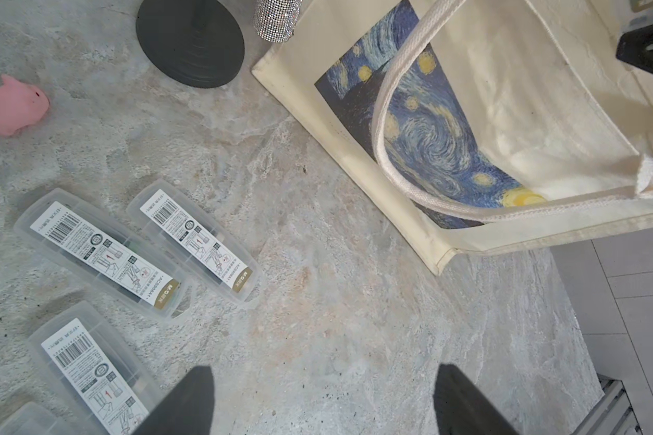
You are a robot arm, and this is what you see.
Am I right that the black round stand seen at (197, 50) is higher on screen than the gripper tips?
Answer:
yes
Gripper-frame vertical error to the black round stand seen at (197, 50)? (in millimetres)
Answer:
up: 34 mm
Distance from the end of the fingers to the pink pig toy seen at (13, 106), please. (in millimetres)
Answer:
roughly 308 mm
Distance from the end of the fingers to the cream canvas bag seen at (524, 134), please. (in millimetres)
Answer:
roughly 225 mm
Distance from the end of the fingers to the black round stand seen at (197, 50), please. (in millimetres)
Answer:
roughly 354 mm
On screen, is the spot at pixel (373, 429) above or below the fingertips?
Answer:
below
